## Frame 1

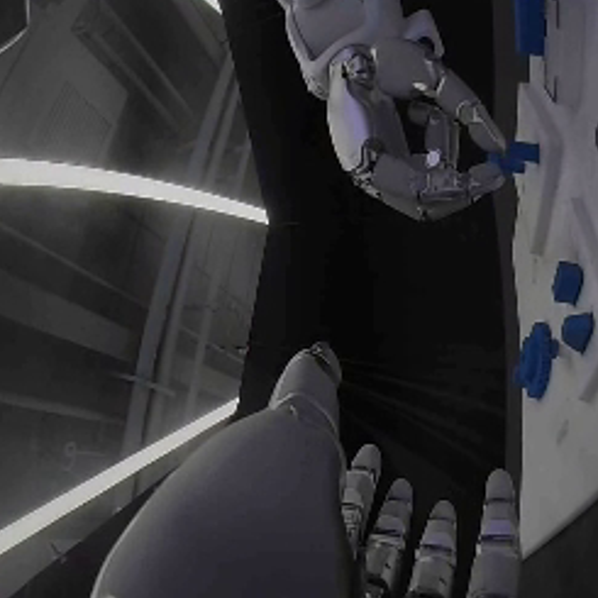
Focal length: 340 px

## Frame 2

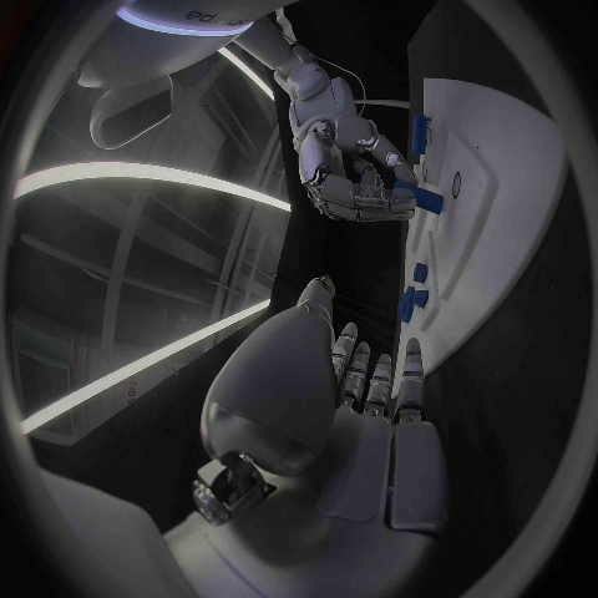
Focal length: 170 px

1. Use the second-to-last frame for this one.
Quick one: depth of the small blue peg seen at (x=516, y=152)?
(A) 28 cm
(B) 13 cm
A
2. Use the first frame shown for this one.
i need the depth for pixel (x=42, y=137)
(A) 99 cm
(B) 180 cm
B
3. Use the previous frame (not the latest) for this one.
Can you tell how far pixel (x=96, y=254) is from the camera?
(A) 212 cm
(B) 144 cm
A
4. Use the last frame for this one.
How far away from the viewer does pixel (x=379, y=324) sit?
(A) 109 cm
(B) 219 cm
A
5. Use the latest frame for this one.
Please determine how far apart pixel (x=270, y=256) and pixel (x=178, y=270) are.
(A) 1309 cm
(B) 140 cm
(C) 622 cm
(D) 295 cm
B
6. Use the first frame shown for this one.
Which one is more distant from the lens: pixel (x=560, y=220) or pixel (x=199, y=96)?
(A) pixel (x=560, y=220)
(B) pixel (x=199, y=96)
B
